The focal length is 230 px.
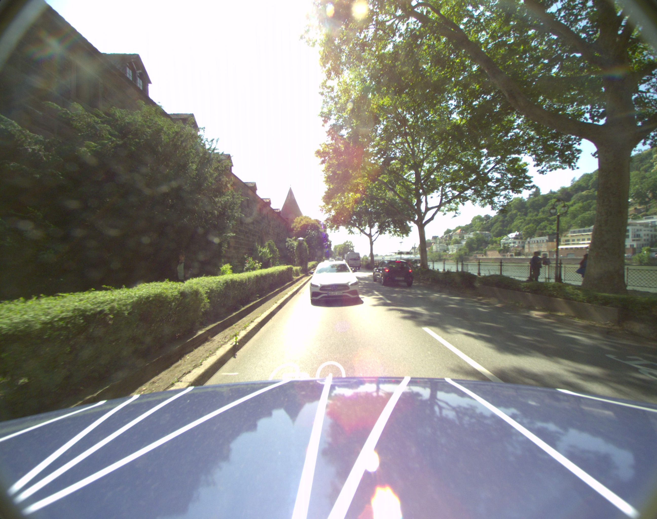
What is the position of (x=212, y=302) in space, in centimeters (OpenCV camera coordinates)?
(-238, 83, 469)

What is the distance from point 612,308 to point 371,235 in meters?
39.5

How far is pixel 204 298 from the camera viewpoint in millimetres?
4621

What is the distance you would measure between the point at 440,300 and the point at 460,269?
14.9 m

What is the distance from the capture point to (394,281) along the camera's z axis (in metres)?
11.7

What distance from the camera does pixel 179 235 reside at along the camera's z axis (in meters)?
9.26

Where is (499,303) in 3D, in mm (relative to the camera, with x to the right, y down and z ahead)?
(5938, 1458, 8080)

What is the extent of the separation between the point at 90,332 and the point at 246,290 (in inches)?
172

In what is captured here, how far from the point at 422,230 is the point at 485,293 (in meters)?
12.2

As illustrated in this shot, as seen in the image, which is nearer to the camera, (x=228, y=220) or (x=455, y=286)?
(x=228, y=220)

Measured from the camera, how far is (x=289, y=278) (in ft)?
42.9

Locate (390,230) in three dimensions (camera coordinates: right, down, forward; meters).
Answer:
(12.51, -6.61, 47.84)

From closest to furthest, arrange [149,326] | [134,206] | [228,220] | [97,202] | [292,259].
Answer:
[149,326], [134,206], [97,202], [228,220], [292,259]

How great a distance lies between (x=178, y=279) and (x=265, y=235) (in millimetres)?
24242

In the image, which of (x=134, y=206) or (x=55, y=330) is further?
(x=134, y=206)

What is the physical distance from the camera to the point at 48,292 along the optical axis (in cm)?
505

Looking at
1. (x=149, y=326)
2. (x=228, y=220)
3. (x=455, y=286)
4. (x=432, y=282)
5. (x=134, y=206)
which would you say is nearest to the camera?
(x=149, y=326)

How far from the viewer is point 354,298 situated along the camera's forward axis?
9305mm

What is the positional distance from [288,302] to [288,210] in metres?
54.2

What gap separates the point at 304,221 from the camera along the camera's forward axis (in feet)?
163

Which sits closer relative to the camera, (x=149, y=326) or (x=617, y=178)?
(x=149, y=326)

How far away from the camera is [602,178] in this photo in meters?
6.99

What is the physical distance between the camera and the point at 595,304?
17.6ft
